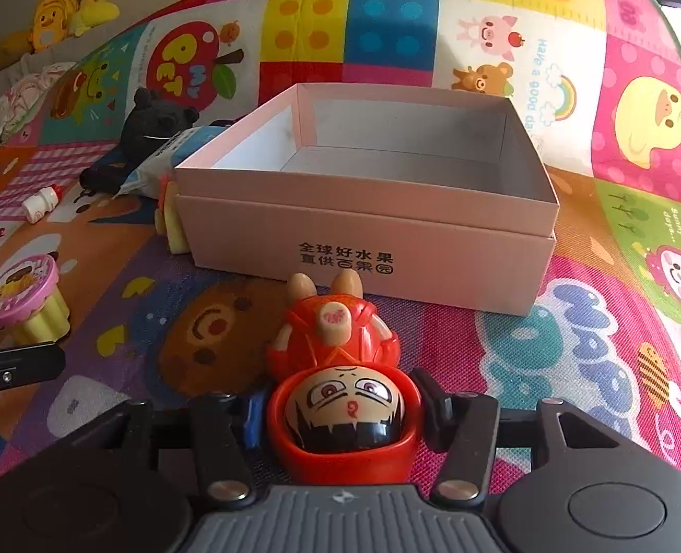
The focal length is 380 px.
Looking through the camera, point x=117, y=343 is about 0.190 meters away.
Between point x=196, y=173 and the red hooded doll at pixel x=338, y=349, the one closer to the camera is the red hooded doll at pixel x=338, y=349.
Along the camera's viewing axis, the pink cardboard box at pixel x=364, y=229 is 0.183 meters out.
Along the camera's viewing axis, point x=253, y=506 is 0.052 meters out.
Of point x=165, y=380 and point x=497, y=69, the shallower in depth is point x=165, y=380.
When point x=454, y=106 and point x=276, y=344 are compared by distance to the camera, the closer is point x=276, y=344.
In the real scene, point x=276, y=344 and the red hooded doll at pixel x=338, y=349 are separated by 0.023 meters, point to point.
